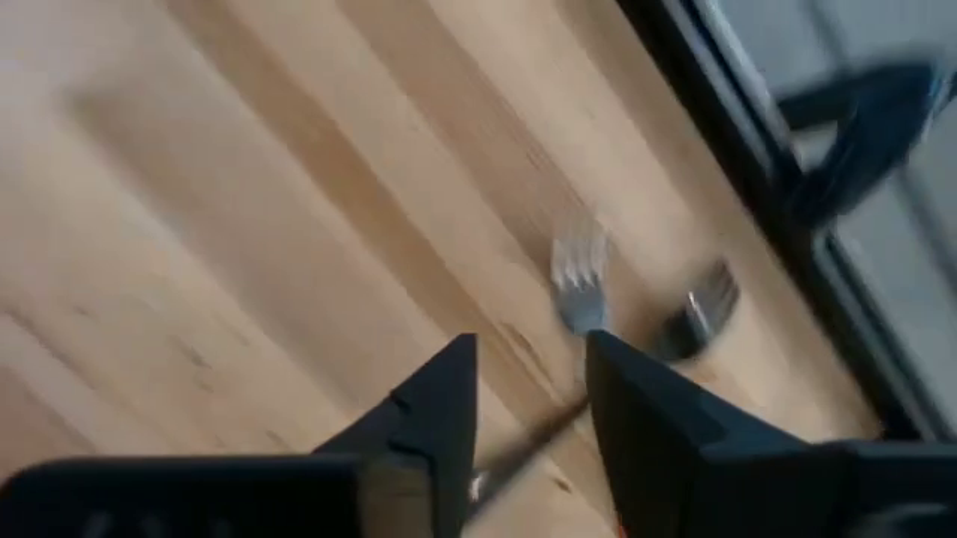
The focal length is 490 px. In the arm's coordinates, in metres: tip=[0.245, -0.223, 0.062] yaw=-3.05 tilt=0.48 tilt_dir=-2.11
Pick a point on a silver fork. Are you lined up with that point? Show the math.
Silver fork: pixel (693, 326)
Going straight down, the gripper lands at: (456, 322)
Gap right in the picture ~ 0.106 m
Gap up in the picture ~ -0.005 m
Picture right, in the arm's axes = (cos(yaw), sin(yaw)) = (cos(-3.05), sin(-3.05)) = (-0.996, -0.091)
Picture up, in the arm's axes = (-sin(yaw), cos(yaw)) = (0.091, -0.996)
Move = gap right * picture right + gap up * picture up = 0.106 * (-0.996, -0.091) + (-0.005) * (0.091, -0.996) = (-0.106, -0.005) m
New position = tip + move = (0.245, -0.223) + (-0.106, -0.005) = (0.139, -0.228) m
Distance to move = sqrt((-0.106)**2 + (-0.005)**2) = 0.106 m
Lined up (within 0.02 m)? 0.106 >= 0.02, so no
